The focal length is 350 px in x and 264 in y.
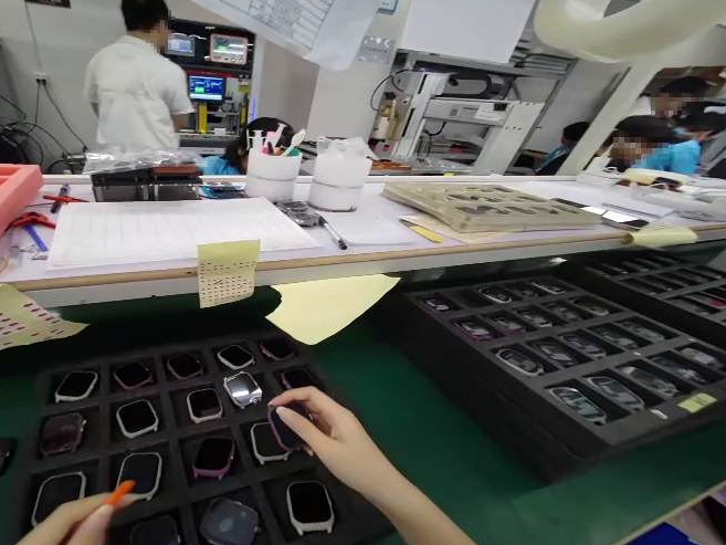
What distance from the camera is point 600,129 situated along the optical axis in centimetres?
121.4

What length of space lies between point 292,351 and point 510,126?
1.176m

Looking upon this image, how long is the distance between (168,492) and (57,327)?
0.790ft

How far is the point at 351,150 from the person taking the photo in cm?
54.5

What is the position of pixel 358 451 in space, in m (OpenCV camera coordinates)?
(-0.008, 0.194, 0.316)

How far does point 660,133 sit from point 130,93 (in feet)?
7.867

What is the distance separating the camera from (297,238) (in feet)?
1.474

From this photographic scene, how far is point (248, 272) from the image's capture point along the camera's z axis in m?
0.383

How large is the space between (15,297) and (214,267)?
0.192 metres

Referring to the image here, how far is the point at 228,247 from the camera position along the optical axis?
0.330 m

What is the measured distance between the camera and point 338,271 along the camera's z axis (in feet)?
1.553

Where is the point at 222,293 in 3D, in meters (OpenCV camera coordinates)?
(-0.160, 0.034, 0.385)

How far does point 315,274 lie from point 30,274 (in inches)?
12.31

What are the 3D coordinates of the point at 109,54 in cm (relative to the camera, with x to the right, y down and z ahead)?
(-96.0, -113.3, 107.6)

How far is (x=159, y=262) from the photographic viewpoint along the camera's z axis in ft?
1.095

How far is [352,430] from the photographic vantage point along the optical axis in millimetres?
332

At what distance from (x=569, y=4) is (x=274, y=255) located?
391 millimetres

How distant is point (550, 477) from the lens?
1.603 feet
